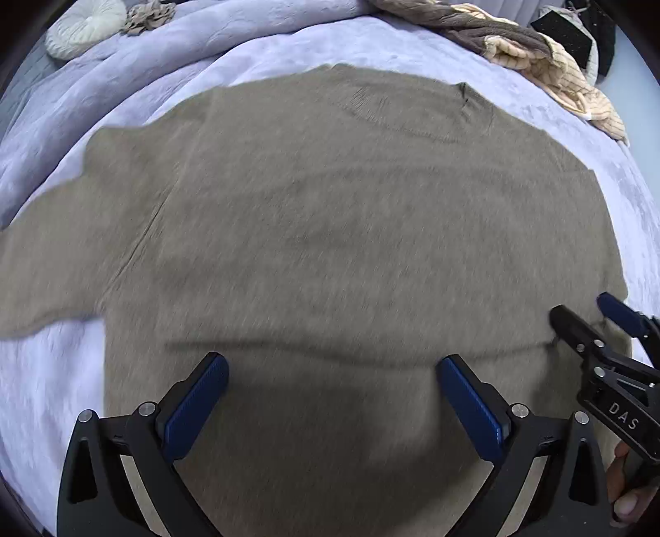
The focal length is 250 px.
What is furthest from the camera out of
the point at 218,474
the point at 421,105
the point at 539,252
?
the point at 421,105

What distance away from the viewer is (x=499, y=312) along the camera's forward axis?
0.387 ft

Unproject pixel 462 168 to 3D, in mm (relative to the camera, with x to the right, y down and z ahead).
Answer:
(90, -78, 147)

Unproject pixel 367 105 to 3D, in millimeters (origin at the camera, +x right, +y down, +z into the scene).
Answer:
(26, -132, 156)

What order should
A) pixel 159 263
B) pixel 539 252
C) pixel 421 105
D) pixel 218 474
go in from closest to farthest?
pixel 218 474
pixel 159 263
pixel 539 252
pixel 421 105

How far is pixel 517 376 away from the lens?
104 mm

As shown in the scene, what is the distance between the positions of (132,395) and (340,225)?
5.59 inches

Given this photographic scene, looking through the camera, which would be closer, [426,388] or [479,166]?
[426,388]

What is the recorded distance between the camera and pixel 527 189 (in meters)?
0.15

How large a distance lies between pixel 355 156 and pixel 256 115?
7.9cm

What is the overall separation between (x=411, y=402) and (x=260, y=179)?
0.14 m

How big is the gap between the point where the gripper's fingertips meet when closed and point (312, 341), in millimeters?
26

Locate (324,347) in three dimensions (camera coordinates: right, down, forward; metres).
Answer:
(-0.003, 0.028, 0.107)

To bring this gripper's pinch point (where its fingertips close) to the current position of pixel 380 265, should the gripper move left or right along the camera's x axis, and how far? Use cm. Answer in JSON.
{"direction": "right", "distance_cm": 2.4}

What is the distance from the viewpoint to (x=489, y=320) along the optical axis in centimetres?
11.6

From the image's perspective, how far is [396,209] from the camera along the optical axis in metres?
0.14

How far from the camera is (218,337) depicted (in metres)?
0.10

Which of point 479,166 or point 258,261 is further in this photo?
point 479,166

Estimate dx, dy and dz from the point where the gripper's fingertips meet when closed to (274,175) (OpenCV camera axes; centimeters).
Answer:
(-3.3, -9.6, 0.5)

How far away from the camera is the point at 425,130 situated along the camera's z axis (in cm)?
15.4

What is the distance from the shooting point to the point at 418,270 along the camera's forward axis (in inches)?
4.85

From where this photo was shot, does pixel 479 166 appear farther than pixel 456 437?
Yes

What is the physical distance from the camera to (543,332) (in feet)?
0.38

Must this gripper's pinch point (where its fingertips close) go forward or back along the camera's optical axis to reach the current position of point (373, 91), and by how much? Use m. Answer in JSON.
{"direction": "forward", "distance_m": 0.031}

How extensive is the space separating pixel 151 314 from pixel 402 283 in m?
0.13

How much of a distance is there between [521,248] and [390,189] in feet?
0.32

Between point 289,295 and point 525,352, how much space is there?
13.3cm
